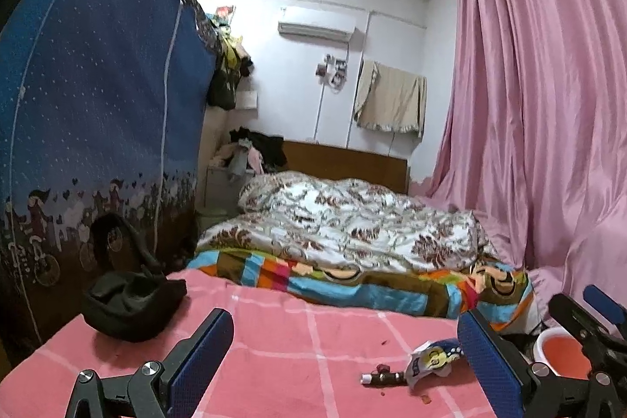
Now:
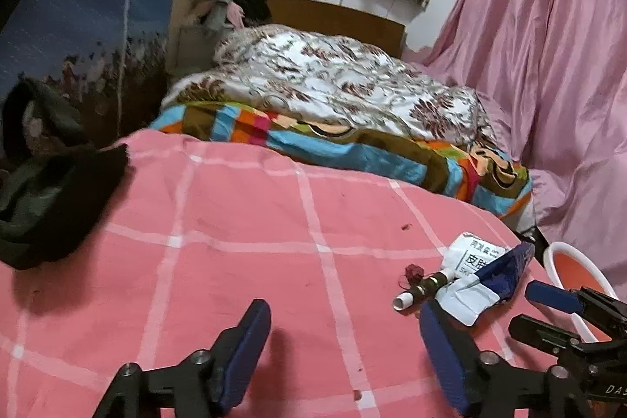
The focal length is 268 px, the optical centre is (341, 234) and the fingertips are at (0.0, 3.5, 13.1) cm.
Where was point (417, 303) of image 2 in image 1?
[383, 386]
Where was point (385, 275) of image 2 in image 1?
[362, 371]
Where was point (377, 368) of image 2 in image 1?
out of view
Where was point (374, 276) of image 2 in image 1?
[353, 372]
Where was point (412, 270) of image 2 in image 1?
[380, 367]
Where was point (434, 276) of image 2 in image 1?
[400, 372]
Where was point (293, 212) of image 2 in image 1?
[302, 335]
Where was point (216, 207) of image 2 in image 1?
[250, 329]
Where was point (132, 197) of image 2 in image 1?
[191, 316]
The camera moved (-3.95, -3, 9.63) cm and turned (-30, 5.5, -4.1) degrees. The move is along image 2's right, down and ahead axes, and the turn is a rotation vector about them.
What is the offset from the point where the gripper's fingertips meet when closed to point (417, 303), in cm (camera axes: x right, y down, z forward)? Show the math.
Match in image 1: (383, 386)
Lens distortion: too large to triangulate
Estimated depth ≈ 16.4 cm
Right of the camera ≈ 4.8 cm
Down from the camera ≈ 4.4 cm
Offset = (right, down, depth) - fingertips = (4.8, 4.4, 16.4) - (0.0, 3.5, 13.1) = (4.8, 0.9, 3.3) cm
Would closing now pinch that exact spot? no
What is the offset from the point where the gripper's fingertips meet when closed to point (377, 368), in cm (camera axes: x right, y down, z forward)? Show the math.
Match in image 1: out of view, so can't triangulate
Estimated depth ≈ 12.6 cm
Right of the camera ≈ 1.9 cm
Down from the camera ≈ 6.9 cm
Offset = (right, down, depth) - fingertips = (1.9, 6.9, 12.6) - (0.0, 3.5, 13.1) = (1.9, 3.4, -0.5) cm
Would closing now pinch that exact spot? no
